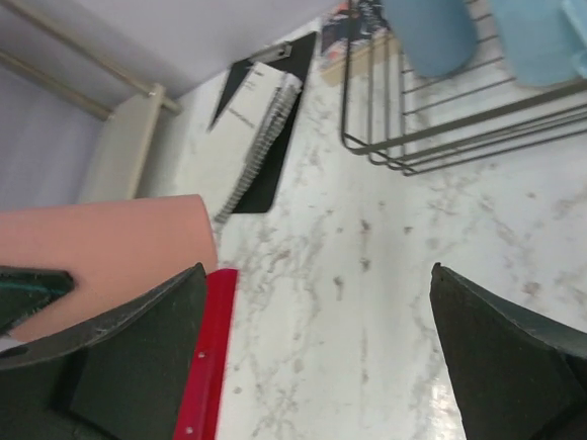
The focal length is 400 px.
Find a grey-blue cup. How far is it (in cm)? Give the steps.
Location: (429, 17)
Edge pixels: (397, 37), (463, 1)
Span in the image = sqrt((463 - 397)**2 + (37 - 1)**2) = 75 px
True span ~ 6.8 cm
Depth = focal length * true span / span in the image = 400 * 6.8 / 75 = 36.3 cm
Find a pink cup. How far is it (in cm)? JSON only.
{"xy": [111, 241], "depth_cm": 25.0}
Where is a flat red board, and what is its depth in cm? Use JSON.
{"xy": [202, 381], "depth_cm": 48.4}
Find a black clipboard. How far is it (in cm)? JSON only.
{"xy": [270, 173], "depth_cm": 56.6}
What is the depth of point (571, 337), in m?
0.082
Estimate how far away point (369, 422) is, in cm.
36.0
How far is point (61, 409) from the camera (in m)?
0.067
